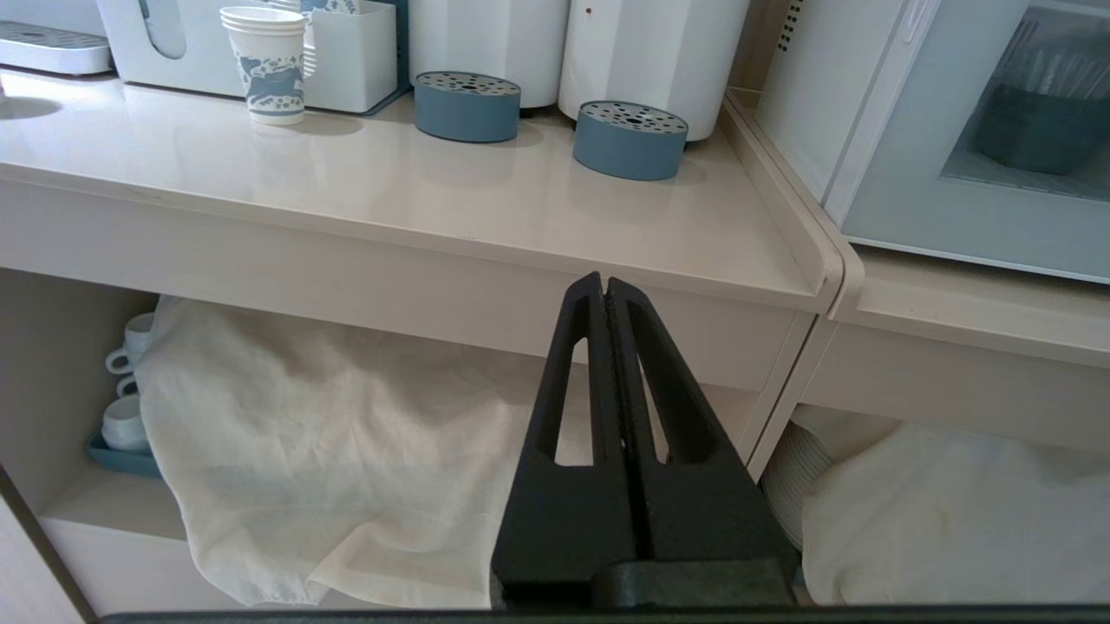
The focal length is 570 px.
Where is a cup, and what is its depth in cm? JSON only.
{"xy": [121, 360], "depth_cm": 79.4}
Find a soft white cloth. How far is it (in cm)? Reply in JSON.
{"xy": [336, 430], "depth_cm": 69.7}
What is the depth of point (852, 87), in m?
0.473
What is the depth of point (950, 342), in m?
0.424
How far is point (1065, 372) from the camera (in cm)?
42.8
